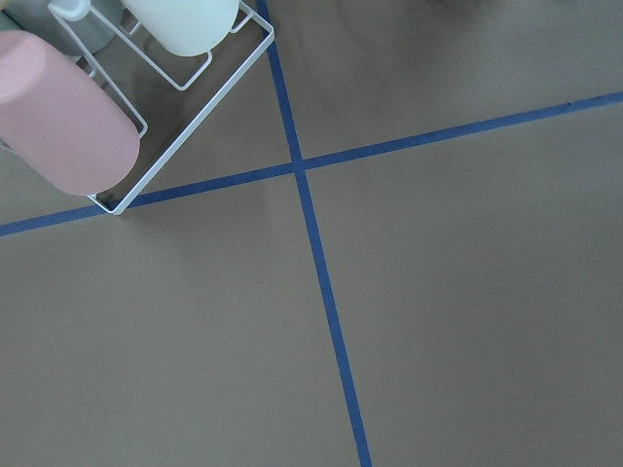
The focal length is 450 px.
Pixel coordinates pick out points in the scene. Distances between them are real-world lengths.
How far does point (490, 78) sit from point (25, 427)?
52.6 cm

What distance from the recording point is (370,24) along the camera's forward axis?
0.433 metres

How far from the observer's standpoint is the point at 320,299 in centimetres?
40.7

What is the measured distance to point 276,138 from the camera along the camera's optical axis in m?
0.420

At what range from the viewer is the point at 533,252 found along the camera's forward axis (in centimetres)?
41.4

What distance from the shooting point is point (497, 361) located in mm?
404

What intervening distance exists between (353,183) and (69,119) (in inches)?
9.21

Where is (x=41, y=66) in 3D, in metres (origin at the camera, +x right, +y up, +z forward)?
(-0.157, 0.099, 0.262)

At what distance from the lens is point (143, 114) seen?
0.420 metres

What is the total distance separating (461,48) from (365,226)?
196 mm

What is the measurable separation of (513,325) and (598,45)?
11.14 inches

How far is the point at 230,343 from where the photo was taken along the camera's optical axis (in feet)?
1.317

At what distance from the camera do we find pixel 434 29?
17.06 inches

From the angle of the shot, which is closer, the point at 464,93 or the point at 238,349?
the point at 238,349

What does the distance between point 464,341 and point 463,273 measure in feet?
0.197

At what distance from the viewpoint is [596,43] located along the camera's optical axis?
17.12 inches

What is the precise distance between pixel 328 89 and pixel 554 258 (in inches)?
10.25

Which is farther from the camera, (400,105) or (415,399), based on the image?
(400,105)

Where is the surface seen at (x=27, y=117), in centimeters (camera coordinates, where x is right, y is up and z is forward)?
(-16.8, 7.1, 26.7)

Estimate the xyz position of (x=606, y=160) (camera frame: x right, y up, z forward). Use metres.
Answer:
(0.277, 0.072, 0.423)
